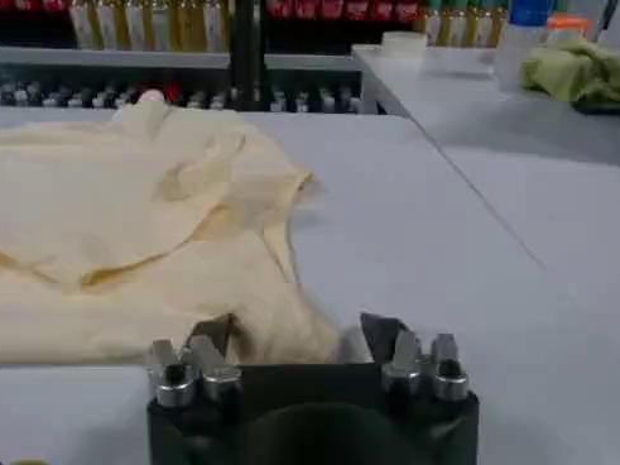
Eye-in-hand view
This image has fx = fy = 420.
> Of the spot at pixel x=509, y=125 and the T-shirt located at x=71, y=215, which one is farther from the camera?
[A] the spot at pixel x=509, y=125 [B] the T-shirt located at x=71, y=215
A
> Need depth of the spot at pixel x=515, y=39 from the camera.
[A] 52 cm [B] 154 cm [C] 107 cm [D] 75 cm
D
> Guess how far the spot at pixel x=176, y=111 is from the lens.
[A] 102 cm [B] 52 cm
B
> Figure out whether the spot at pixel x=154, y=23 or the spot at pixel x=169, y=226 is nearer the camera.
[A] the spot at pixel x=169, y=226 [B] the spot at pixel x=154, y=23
A
